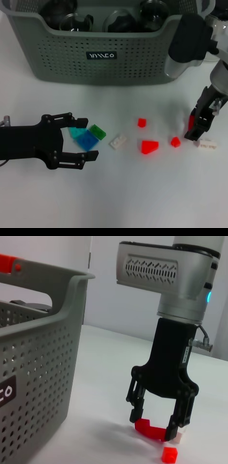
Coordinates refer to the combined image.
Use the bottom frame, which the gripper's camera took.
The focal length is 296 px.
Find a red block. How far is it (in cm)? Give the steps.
Position in the image: (148, 430)
Endpoints: (135, 422), (164, 437)
Size in the image = √((164 - 135)² + (437 - 422)²) = 33 px
Real size ≈ 4.4 cm
Depth = focal length · real size / size in the image = 296 · 4.4 / 33 = 39.5 cm
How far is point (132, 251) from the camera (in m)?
0.305
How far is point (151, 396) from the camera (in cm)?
51.6
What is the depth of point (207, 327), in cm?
84.2
